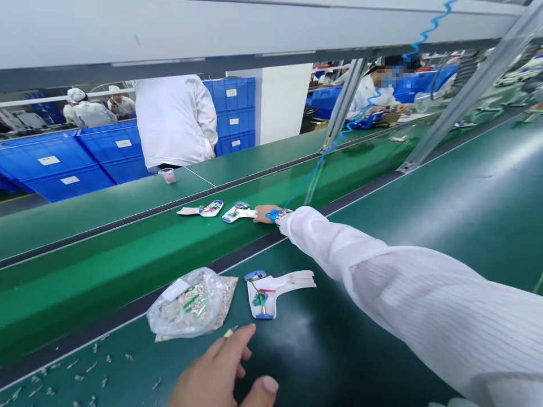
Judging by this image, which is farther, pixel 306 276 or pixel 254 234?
pixel 254 234

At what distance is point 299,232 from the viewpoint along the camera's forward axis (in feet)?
1.212

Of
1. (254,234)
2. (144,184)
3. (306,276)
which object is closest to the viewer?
(306,276)

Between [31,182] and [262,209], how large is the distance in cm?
189.7

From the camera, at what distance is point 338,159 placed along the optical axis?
2.146 metres

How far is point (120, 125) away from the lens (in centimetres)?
133.5

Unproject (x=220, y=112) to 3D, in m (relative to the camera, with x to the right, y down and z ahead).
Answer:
(-0.473, -1.119, 1.585)

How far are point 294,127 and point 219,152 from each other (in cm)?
117.5

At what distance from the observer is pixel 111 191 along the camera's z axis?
0.682 metres

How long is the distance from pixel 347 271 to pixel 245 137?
2.099 m

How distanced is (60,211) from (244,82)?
1888 millimetres

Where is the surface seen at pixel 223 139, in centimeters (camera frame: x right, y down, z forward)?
(-50.5, -88.9, 180.6)

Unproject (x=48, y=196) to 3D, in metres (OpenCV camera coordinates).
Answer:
(-1.885, -0.086, 1.095)

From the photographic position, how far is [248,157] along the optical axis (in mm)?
1353

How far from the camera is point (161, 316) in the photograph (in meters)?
0.273

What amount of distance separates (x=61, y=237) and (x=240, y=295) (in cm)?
58.9

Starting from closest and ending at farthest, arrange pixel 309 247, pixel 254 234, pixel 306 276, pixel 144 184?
pixel 309 247 < pixel 306 276 < pixel 254 234 < pixel 144 184

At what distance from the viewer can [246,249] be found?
44.7 cm

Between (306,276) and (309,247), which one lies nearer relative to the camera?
(309,247)

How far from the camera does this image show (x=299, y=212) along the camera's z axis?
0.416m

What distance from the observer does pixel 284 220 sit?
1.337 feet

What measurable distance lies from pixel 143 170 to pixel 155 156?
26.85 inches
